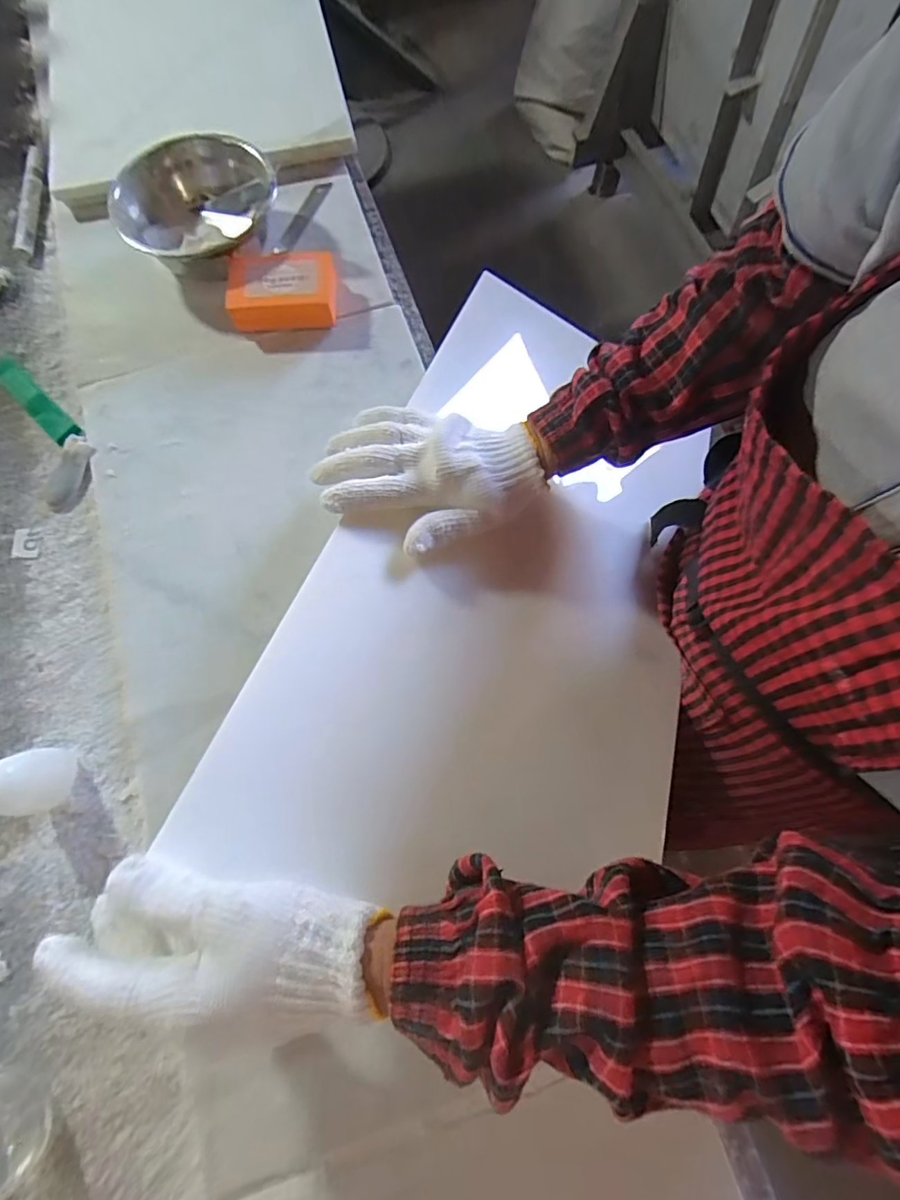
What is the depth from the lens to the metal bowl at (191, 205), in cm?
51.2
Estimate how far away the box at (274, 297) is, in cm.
49.6
